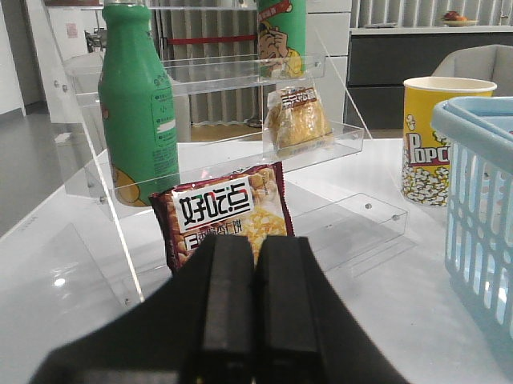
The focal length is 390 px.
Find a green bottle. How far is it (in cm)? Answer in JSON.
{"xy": [140, 111], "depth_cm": 34.9}
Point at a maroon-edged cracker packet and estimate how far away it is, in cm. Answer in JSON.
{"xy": [228, 212], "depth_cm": 37.3}
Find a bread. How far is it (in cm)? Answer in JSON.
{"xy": [296, 118], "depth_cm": 47.7}
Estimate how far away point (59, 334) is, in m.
0.365
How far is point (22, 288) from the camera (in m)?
0.429
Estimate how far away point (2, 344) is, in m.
0.353
